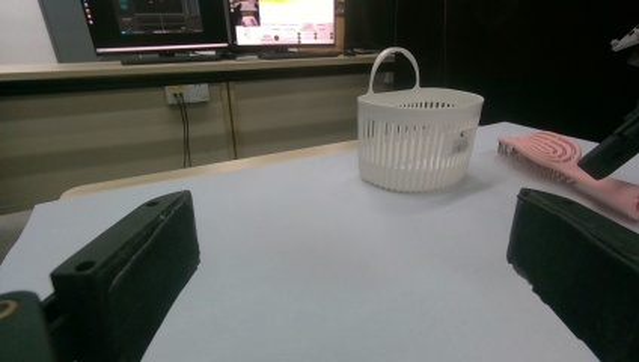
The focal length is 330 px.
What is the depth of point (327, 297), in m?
0.236
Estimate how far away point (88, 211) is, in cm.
35.3
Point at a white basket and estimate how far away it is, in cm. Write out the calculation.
Pixel: (421, 139)
Edges: (358, 110), (475, 137)
Size in pixels = √((475 − 358)² + (137 − 110)²) = 120 px
Actual size ≈ 14.2 cm
Distance from the camera = focal length × actual size / size in pixels = 330 × 14.2 / 120 = 39.0 cm
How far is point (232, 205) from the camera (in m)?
0.362
